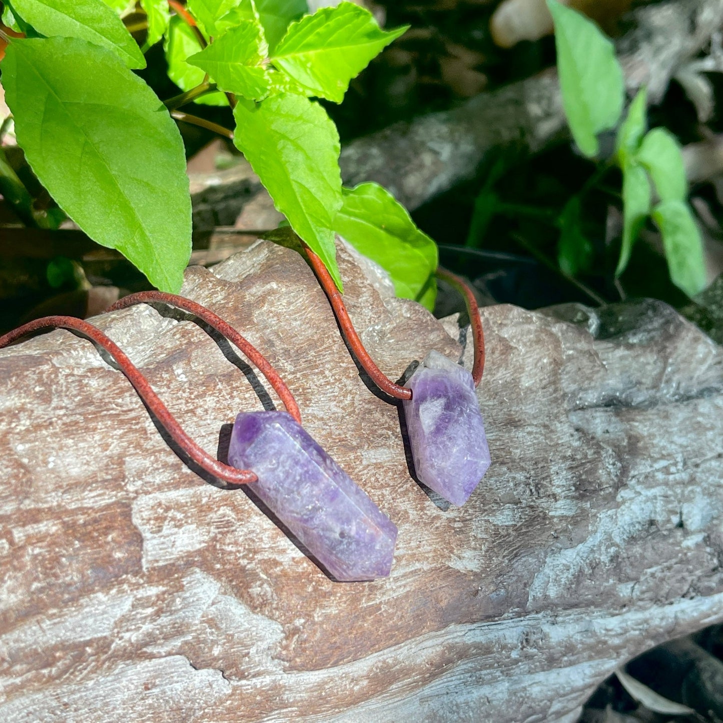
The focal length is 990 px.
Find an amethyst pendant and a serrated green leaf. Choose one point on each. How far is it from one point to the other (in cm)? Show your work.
Amethyst pendant: at (313, 497), depth ~ 16.6 cm
Serrated green leaf: at (295, 165), depth ~ 17.6 cm
Offset in the image plane ~ 5.7 cm
Depth offset = 17.6 - 16.6 = 1.0 cm
Total distance = sqrt(offset in the image plane**2 + depth offset**2) = sqrt(5.7**2 + 1.0**2) = 5.8 cm
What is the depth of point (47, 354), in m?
0.171
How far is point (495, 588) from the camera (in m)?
0.191
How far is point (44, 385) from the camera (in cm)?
16.8
